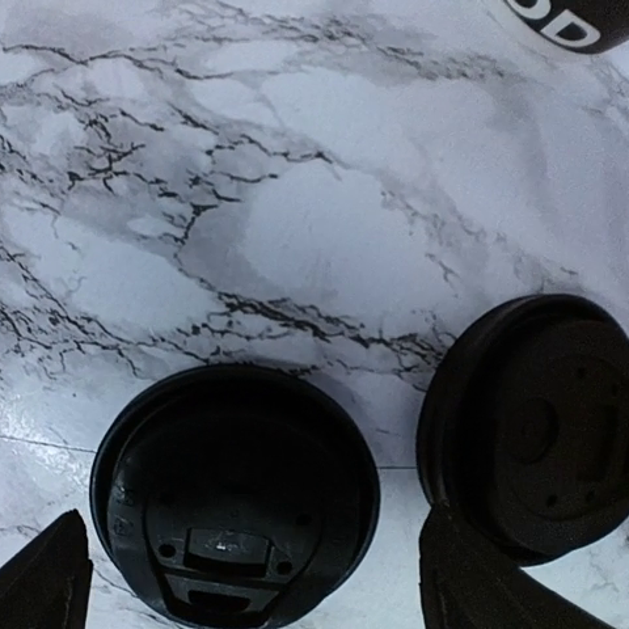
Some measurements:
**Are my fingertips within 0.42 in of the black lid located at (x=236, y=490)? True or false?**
false

